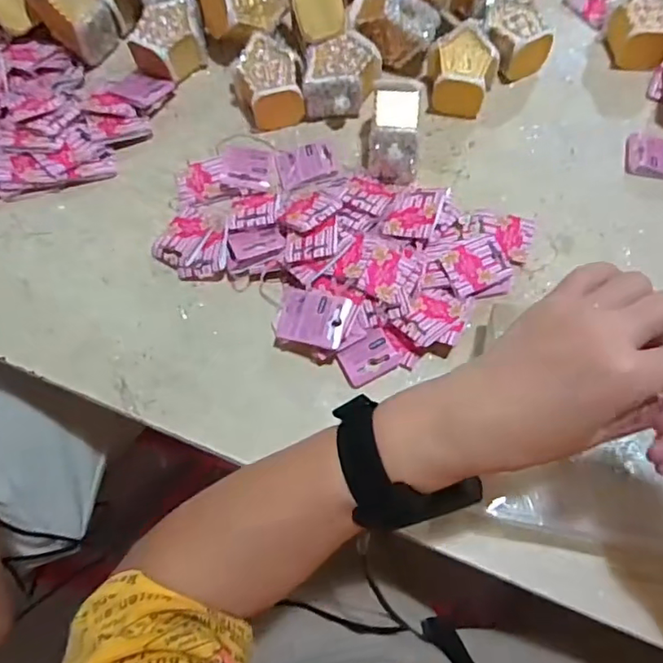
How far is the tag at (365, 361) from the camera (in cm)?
48.3
